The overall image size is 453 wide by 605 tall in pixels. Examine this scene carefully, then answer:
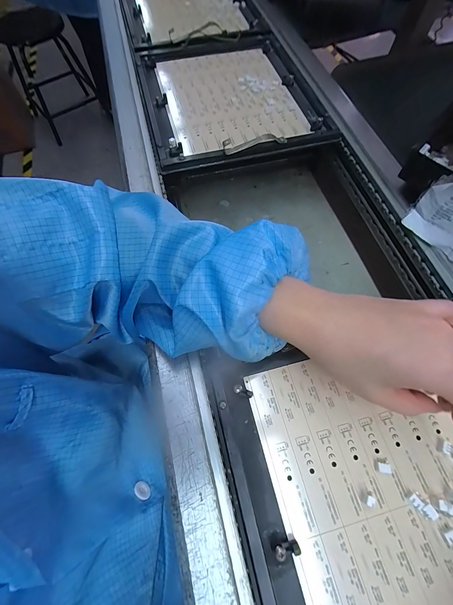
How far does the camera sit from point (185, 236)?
0.213m

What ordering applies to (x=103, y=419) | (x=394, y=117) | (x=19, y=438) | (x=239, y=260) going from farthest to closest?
(x=394, y=117), (x=103, y=419), (x=19, y=438), (x=239, y=260)

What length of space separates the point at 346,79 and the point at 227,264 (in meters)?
0.495

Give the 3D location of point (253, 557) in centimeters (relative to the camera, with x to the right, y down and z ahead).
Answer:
(2.0, 19.0, 19.8)

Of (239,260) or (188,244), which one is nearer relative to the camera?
(239,260)

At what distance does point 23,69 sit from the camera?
1.526 m

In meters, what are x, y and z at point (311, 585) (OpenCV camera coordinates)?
(0.063, 0.209, 0.198)

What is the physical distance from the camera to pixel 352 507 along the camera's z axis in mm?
216

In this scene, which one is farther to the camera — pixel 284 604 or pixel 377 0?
pixel 377 0

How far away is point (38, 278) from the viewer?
20.8 cm

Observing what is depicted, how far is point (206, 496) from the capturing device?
0.212 m

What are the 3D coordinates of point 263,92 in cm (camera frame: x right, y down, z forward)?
(6.2, -35.2, 44.8)

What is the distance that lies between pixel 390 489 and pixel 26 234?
354 mm

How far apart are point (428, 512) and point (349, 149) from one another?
1.412 ft

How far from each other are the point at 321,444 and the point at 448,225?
27.5 centimetres

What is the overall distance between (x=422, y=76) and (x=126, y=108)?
51.5 cm

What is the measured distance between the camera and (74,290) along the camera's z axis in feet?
0.766

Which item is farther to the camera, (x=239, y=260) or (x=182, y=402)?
(x=182, y=402)

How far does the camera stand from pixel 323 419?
24.3 cm

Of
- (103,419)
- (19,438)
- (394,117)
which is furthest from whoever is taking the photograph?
(394,117)

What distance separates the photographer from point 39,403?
210 millimetres

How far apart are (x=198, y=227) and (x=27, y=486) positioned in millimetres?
238

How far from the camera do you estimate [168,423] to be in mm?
234
